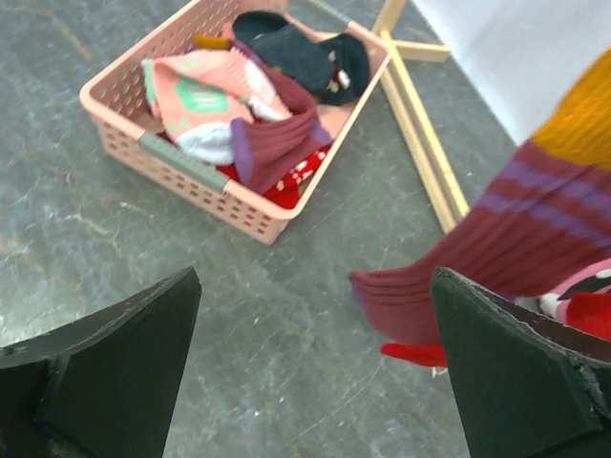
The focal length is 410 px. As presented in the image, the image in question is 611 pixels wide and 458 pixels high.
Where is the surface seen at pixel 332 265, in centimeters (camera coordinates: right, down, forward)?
(2.9, 3.9, 43.2)

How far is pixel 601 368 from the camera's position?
0.195 ft

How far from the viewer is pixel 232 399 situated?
1.138ft

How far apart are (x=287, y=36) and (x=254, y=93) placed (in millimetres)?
131

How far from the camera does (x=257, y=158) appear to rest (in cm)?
37.2

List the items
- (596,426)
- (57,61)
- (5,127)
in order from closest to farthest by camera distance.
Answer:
(596,426) → (5,127) → (57,61)

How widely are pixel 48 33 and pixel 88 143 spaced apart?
155mm

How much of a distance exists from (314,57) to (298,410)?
0.385m

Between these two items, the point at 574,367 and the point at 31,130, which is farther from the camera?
the point at 31,130

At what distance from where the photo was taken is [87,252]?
368 mm

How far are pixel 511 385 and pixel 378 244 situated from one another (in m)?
0.376

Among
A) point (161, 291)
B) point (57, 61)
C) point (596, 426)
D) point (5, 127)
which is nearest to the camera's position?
point (596, 426)

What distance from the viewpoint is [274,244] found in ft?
1.392

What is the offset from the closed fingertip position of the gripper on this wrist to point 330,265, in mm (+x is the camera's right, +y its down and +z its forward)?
(24, 21, 283)

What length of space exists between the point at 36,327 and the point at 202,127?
21.0 cm

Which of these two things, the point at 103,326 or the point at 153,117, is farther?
the point at 153,117

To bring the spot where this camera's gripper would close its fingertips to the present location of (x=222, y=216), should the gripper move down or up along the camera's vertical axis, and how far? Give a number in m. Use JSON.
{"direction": "up", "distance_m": 0.030}

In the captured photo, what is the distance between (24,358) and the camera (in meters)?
0.072

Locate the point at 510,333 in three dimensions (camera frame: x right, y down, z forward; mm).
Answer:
(45, 23, 88)

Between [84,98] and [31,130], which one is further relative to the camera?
[31,130]

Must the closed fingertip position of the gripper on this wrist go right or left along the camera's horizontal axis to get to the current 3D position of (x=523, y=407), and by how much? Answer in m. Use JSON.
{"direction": "right", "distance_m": 0.041}

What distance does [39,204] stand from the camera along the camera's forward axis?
376mm

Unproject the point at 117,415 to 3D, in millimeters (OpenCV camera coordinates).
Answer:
(-41, 41, 90)

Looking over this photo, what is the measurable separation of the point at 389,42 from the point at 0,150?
0.483 m

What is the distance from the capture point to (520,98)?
617 mm

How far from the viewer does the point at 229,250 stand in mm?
408

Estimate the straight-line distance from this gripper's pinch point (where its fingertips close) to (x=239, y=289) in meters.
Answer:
0.255
